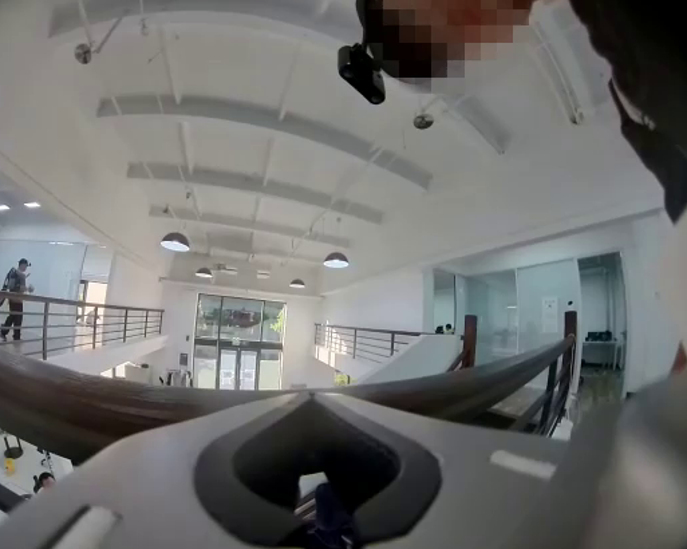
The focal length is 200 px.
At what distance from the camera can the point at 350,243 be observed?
4731 millimetres

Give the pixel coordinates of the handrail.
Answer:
[7,393]

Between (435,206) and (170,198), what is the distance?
430.3 cm

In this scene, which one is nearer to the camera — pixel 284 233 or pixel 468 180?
pixel 468 180

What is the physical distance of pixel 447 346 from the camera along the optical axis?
2.055 meters

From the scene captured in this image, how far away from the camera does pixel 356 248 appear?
14.802 ft

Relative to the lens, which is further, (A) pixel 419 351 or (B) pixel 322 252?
(B) pixel 322 252

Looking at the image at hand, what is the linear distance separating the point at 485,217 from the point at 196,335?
21.292 ft

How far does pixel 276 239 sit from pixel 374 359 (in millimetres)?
3353

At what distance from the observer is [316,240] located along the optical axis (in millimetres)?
4317

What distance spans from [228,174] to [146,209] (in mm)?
1964

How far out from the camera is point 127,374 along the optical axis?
3026 mm

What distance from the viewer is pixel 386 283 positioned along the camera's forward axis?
3.727m

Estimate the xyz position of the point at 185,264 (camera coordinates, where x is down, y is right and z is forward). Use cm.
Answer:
(-37.3, -420.3, 446.2)

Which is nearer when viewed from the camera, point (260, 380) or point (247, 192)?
point (247, 192)

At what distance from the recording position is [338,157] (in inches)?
100.60

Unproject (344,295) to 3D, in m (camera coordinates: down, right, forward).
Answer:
(0.503, 0.038, 4.926)

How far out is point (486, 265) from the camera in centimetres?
278.1
